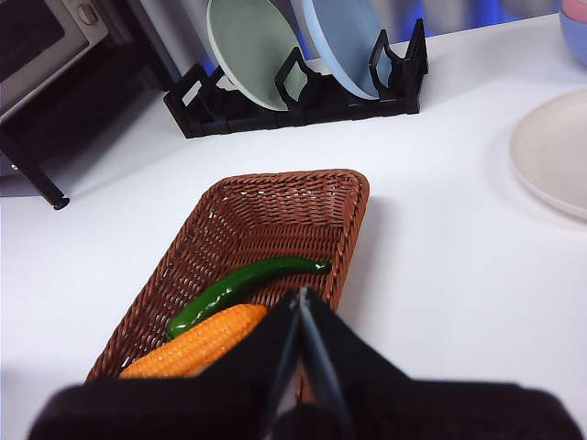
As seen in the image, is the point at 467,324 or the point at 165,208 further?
the point at 165,208

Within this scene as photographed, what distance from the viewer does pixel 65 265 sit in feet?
1.874

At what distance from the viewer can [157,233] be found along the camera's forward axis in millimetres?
557

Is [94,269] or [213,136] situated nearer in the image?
[94,269]

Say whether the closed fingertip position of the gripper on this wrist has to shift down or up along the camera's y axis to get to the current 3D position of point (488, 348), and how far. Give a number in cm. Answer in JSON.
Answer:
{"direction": "down", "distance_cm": 7.1}

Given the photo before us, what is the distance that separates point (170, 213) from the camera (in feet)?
1.912

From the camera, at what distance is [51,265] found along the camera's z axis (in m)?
0.582

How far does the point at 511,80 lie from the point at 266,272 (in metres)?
0.424

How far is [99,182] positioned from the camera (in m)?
0.710

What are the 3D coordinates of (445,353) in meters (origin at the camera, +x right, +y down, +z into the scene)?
(0.114, 0.107, 0.328)

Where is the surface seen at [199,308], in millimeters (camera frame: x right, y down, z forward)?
(-92, 82, 376)

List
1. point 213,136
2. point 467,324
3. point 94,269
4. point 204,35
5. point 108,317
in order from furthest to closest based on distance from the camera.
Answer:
1. point 204,35
2. point 213,136
3. point 94,269
4. point 108,317
5. point 467,324

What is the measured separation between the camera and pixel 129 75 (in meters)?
0.801

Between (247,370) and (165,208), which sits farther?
(165,208)

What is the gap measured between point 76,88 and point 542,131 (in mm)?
727

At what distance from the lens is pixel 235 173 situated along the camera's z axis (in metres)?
0.605

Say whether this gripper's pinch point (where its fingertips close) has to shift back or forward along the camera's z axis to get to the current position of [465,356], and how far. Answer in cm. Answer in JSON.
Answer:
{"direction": "forward", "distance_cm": 19.8}

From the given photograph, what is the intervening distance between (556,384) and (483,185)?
21.4 centimetres

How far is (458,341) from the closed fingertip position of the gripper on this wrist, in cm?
25.2

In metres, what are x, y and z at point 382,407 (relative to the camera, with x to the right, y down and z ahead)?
(0.011, 0.024, 0.054)

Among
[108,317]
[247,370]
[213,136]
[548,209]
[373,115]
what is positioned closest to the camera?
[247,370]

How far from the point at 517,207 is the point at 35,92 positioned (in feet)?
2.457

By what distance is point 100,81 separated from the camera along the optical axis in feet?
2.452

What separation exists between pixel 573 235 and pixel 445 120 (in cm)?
23.1

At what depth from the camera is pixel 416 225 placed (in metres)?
0.429

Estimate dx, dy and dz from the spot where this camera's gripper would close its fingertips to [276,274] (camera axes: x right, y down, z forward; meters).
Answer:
(-0.025, 0.025, 0.279)

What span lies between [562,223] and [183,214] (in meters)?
0.443
